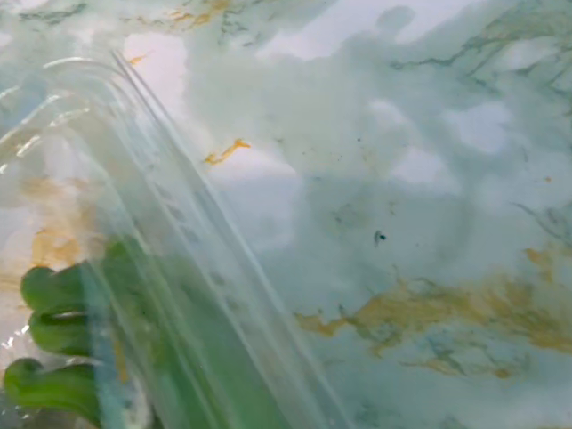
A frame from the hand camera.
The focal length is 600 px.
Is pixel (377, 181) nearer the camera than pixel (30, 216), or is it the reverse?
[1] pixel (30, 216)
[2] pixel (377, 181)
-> 2
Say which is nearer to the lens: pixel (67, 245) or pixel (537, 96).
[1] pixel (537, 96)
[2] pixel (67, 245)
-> 1
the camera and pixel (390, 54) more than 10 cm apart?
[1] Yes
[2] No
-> 1
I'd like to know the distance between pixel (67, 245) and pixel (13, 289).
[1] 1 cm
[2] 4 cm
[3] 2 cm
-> 3
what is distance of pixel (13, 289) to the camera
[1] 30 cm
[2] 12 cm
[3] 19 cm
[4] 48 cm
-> 3
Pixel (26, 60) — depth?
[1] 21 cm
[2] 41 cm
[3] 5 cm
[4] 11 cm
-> 1
